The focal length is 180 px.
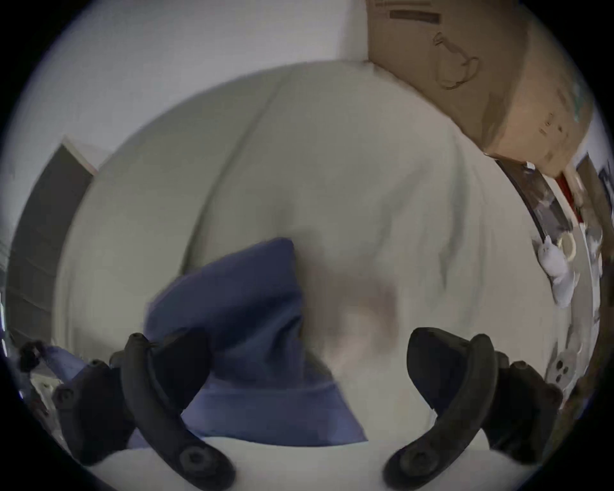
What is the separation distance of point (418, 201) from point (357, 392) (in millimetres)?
146

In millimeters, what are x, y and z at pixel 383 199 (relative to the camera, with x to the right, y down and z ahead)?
(60, -37, 131)

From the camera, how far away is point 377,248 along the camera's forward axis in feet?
0.38

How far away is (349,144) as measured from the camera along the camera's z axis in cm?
15.8

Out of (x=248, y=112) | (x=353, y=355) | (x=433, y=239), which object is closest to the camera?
(x=353, y=355)

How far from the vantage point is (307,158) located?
15.4 centimetres

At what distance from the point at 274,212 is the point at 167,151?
9.41 inches

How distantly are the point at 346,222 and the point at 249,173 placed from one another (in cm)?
10.0

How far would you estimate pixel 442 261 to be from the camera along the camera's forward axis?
0.356 ft

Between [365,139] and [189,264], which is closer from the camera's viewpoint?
[189,264]

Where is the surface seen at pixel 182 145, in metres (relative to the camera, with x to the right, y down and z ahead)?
(-0.184, -0.147, 0.199)

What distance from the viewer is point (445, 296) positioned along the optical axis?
0.326 ft

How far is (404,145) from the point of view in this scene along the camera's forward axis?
0.510 feet

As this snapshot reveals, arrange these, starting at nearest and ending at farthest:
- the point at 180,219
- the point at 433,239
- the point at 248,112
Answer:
the point at 433,239, the point at 180,219, the point at 248,112

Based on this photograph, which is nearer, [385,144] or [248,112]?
[385,144]

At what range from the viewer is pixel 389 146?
15.5 cm

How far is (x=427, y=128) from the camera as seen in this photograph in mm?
169

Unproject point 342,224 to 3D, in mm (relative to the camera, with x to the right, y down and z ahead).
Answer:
(25, -15, 126)

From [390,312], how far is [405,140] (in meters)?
0.18

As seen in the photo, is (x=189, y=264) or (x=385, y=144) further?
(x=385, y=144)

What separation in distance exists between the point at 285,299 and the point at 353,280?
0.143 feet

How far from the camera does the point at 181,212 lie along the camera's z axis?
14.7cm

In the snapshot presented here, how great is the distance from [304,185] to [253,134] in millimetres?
109
